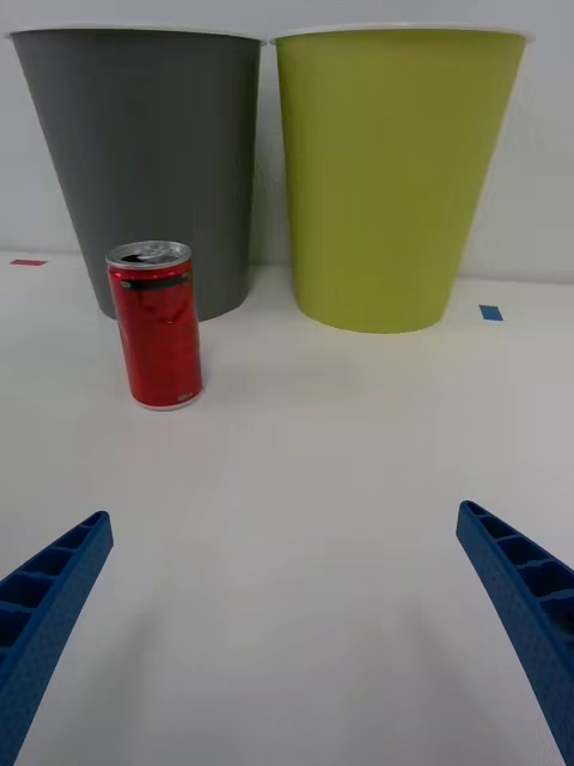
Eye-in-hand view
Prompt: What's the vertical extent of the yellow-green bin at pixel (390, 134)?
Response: 22.4 centimetres

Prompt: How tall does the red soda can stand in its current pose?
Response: 10.5 centimetres

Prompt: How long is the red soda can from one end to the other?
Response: 11.2 centimetres

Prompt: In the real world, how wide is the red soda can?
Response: 4.9 centimetres

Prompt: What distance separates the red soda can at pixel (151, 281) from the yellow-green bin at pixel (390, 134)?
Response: 20.5 centimetres

